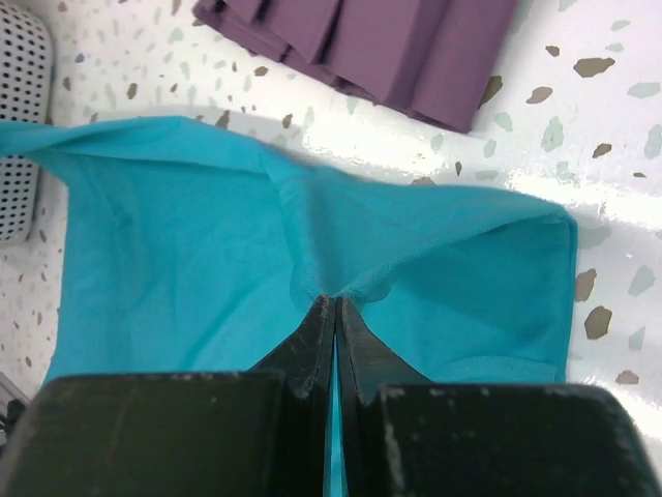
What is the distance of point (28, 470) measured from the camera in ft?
0.096

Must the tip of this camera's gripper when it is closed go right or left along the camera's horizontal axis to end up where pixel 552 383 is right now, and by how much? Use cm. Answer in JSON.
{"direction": "right", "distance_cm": 1.9}

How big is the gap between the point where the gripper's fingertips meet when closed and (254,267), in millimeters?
221

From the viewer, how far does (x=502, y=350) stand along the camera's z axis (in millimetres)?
258

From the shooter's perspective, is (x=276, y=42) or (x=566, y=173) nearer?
(x=566, y=173)

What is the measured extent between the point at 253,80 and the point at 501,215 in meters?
0.238

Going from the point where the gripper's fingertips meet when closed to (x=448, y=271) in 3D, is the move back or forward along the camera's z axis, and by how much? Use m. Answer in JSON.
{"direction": "forward", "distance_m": 0.116}

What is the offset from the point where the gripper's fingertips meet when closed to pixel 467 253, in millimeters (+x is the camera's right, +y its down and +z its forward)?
(82, -19, 108)

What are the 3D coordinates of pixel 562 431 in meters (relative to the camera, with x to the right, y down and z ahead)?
(0.017, 0.013, 0.031)

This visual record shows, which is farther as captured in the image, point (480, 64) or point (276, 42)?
point (276, 42)

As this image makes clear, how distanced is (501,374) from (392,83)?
0.622 ft

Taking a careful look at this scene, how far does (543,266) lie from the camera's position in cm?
24.2

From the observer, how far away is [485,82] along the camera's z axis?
241 millimetres

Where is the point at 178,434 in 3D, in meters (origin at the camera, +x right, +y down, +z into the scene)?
(-0.012, 0.014, 0.031)

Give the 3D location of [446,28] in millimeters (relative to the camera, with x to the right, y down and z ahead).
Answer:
(60, -127, 226)

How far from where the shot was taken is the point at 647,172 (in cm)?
21.9

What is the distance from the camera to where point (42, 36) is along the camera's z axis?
477 mm

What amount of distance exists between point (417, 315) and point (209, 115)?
10.29 inches

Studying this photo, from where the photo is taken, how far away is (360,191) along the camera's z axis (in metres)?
0.288

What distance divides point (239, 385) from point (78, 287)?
54.7cm

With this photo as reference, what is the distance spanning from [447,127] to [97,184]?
0.385 m

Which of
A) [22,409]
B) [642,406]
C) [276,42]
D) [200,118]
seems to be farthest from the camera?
[22,409]

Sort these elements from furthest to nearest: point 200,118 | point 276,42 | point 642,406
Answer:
point 200,118
point 276,42
point 642,406

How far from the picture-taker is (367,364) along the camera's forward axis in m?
0.083

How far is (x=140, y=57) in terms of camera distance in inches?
16.48

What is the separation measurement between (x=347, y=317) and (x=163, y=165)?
34.6 centimetres
